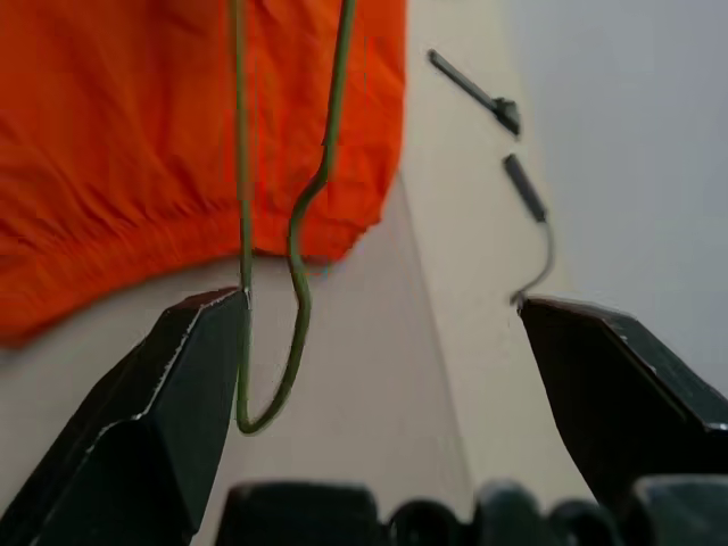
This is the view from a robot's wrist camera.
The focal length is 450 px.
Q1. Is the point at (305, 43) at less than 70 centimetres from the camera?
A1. yes

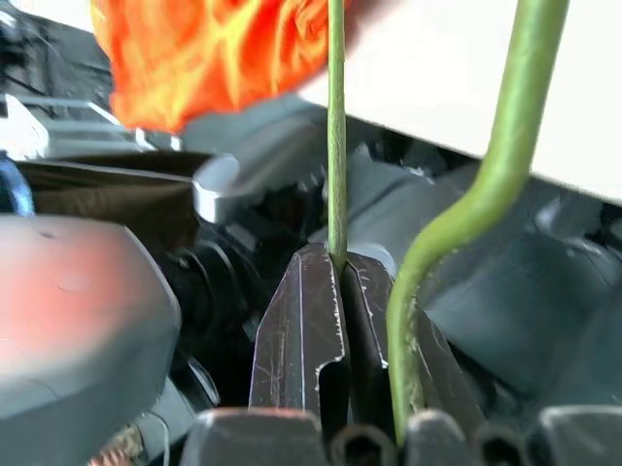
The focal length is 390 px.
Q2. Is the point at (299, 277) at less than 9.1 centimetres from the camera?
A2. yes

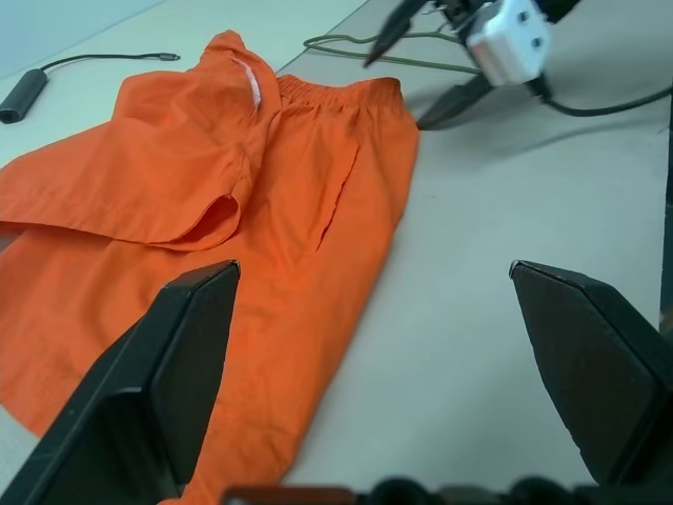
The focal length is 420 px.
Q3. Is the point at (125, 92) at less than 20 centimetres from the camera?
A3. no

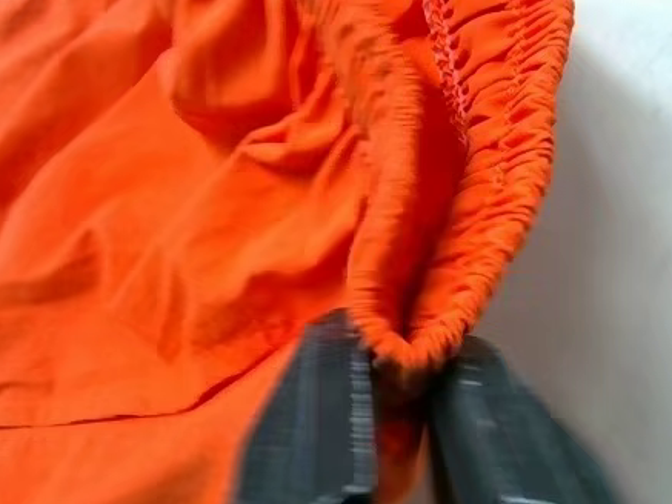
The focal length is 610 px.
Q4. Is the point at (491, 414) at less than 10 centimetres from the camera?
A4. yes

